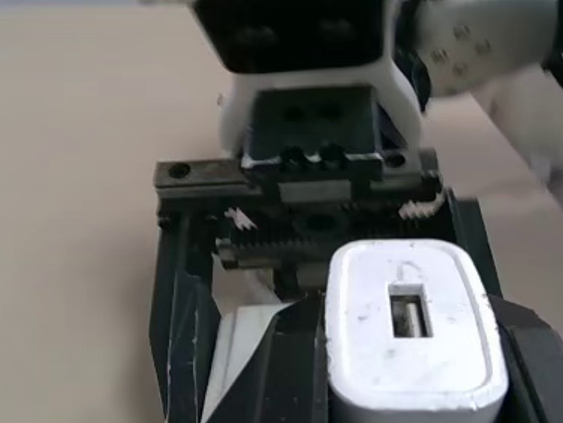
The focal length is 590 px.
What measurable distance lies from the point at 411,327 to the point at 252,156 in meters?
0.084

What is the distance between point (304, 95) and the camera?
0.163 meters

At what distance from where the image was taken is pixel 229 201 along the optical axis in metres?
0.162

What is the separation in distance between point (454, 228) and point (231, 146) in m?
0.072

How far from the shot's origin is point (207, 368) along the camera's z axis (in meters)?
0.137

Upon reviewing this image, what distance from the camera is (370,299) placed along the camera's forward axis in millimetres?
84

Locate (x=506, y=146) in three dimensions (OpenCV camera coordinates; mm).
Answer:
(128, -37, 329)

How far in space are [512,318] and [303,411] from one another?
36 millimetres

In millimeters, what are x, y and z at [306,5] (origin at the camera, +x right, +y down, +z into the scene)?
(5, -43, 127)

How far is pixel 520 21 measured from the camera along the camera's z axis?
232mm

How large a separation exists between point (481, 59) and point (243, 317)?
16.2cm

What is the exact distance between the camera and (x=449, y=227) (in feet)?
0.505

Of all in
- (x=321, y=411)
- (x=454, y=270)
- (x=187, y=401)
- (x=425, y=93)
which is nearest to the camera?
(x=321, y=411)

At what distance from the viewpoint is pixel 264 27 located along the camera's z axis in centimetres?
13.7

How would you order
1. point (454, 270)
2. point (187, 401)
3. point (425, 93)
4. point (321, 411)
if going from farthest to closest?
point (425, 93) > point (187, 401) > point (454, 270) > point (321, 411)

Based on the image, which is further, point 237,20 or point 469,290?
point 237,20

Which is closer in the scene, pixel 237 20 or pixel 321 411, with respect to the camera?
pixel 321 411

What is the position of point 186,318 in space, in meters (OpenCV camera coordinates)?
(-0.022, 0.026, 0.142)

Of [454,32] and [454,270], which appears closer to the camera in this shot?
[454,270]

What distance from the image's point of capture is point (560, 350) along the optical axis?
0.236 ft

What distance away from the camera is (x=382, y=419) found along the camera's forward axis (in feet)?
0.217

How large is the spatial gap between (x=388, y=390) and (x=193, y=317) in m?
0.082
